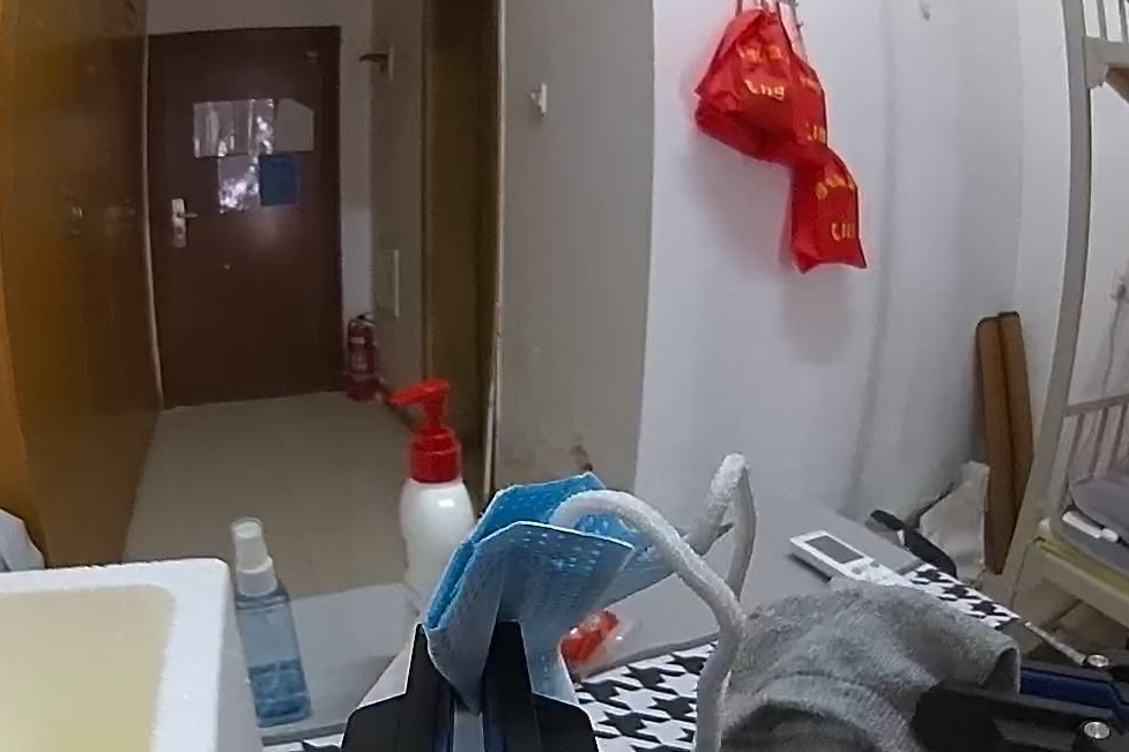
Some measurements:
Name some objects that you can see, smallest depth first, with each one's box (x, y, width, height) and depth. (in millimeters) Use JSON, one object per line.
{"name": "white pump bottle", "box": [389, 380, 87, 239], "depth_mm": 375}
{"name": "white remote control", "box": [790, 531, 118, 55], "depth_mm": 563}
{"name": "red plastic bag", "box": [697, 3, 129, 143], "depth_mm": 1198}
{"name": "red plastic bag", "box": [789, 148, 78, 125], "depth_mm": 1363}
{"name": "brown door", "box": [148, 28, 194, 377], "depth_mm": 3342}
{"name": "red fire extinguisher", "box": [346, 314, 32, 87], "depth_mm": 3749}

